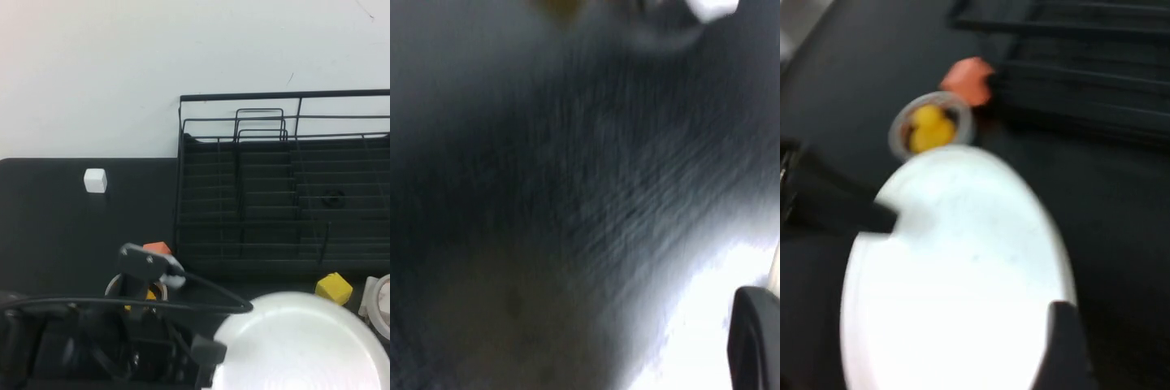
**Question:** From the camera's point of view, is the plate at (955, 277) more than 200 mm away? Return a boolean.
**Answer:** true

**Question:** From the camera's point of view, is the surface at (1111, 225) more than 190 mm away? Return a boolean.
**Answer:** true

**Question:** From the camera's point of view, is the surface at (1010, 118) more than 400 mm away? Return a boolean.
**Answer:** true

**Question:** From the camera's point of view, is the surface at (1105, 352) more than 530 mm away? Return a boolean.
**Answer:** false

